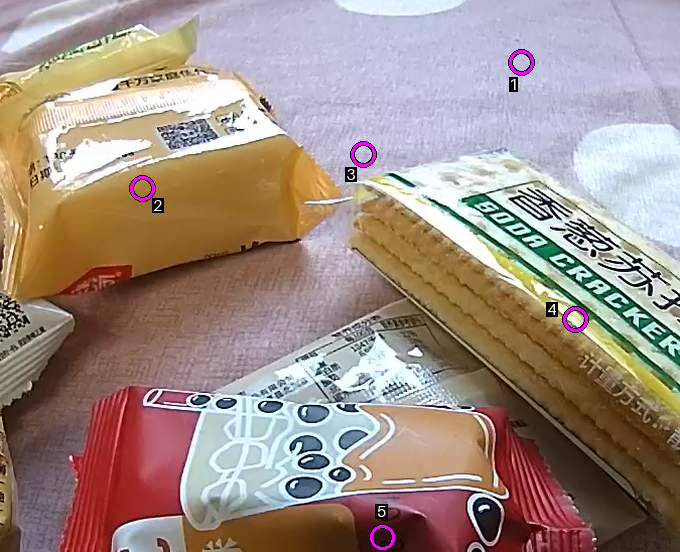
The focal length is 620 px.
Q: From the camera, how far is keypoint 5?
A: ~7.4 cm
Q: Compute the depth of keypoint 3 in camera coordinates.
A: ~19.7 cm
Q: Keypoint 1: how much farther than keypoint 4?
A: ~13.5 cm
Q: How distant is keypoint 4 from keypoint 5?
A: ~5.9 cm
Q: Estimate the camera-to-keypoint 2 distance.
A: ~14.2 cm
